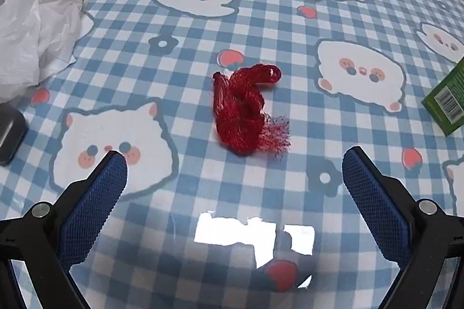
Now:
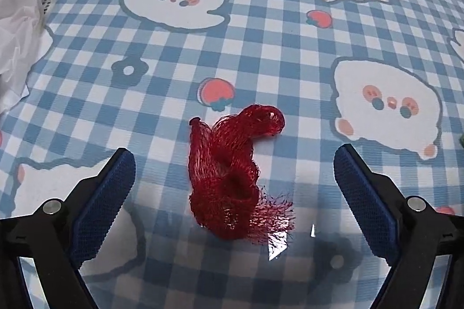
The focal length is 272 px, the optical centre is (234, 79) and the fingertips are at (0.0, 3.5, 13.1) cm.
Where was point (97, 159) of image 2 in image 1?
[139, 104]
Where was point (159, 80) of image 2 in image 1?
[187, 50]
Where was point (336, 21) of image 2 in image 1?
[320, 14]
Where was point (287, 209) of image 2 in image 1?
[285, 127]
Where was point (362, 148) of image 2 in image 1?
[339, 98]
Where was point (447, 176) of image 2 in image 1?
[411, 126]
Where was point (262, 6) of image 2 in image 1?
[263, 2]
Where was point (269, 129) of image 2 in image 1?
[270, 80]
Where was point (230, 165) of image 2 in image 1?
[244, 98]
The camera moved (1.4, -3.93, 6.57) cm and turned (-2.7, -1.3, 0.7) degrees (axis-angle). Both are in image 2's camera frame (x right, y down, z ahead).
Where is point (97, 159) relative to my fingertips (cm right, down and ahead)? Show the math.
In image 1: (139, 104)
Lens distortion: too large to triangulate
Estimated depth ≈ 15.2 cm
Right of the camera ≈ -8.7 cm
Down from the camera ≈ 5.1 cm
Offset = (right, down, depth) - fingertips = (-8.7, 5.1, 15.2) - (0.0, 3.5, 13.1) = (-8.7, 1.6, 2.1) cm
Would the fingertips close on that exact spot? no
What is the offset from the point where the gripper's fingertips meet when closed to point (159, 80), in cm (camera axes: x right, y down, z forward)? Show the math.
In image 1: (187, 50)
Lens distortion: small
Corrected for the turn = (187, 50) rotated by (2.7, 1.3, -0.7) degrees = (193, 38)
Disparity in y = 38 - 80 = -42 px
Pixels from centre = 38 - 79 = -41 px
Depth = (focal length × move down - pixels from centre × move ahead) / disparity = (272 × (-3.93) - (-41) × 6.57) / (-42) = (-1068.96 - (-269.37)) / (-42) = -799.59 / (-42) = 19.0 cm
Right of the camera ≈ -5.4 cm
Down from the camera ≈ 0.0 cm
Offset = (right, down, depth) - fingertips = (-5.4, 0.0, 19.0) - (0.0, 3.5, 13.1) = (-5.4, -3.5, 5.9) cm
Would the fingertips close on that exact spot? no
